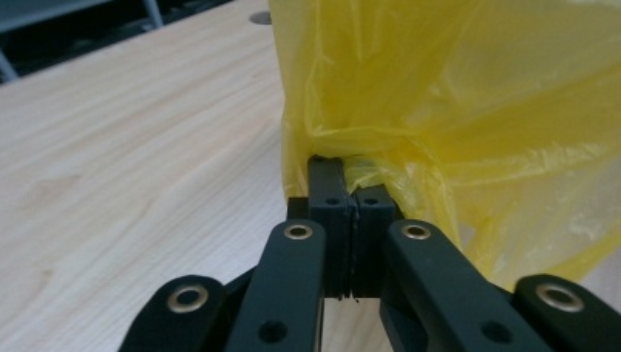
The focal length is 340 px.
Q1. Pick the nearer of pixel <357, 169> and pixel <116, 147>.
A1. pixel <357, 169>

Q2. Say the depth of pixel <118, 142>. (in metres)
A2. 0.261m

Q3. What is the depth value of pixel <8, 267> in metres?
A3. 0.186m

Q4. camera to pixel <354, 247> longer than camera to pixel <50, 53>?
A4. no

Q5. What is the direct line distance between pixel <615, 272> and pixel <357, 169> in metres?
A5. 0.175m

